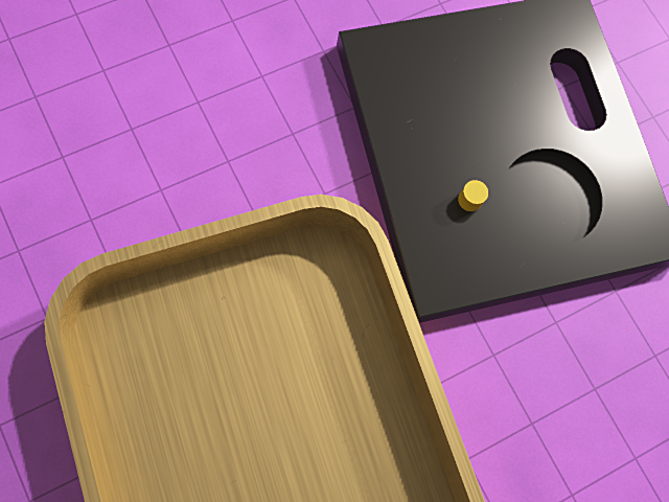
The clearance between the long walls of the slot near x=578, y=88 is 17mm.
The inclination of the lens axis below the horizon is 72°.
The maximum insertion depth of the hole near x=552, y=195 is 6mm.
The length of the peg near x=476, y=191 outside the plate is 9mm.
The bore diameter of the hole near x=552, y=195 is 41mm.
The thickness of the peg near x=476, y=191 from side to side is 10mm.
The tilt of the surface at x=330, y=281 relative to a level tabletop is 0°.
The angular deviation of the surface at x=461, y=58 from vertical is 90°.
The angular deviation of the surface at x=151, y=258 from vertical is 1°.
